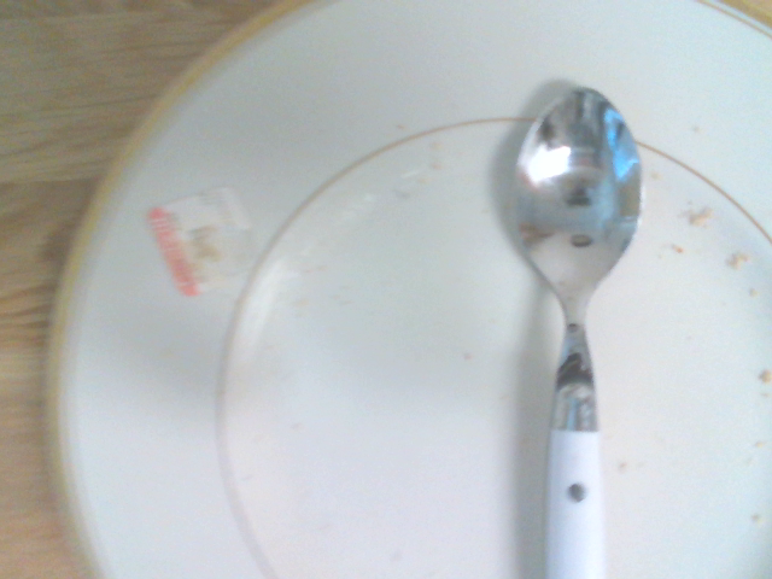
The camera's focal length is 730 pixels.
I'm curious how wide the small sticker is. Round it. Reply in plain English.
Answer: The small sticker: about 3 cm.
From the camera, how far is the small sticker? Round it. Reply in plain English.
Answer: 22 cm or so.
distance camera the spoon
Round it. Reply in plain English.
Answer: I'd say 21 cm.
